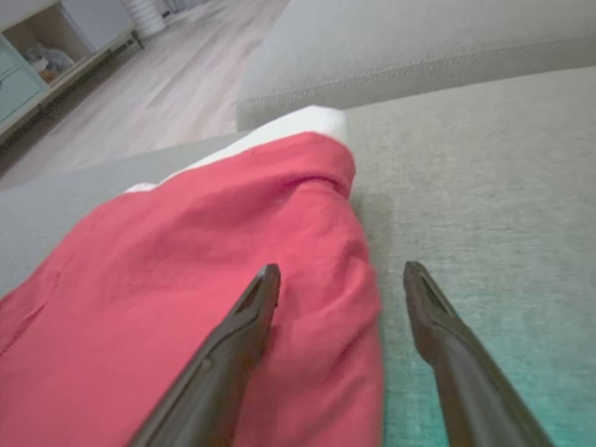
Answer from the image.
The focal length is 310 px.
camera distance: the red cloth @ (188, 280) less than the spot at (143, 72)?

yep

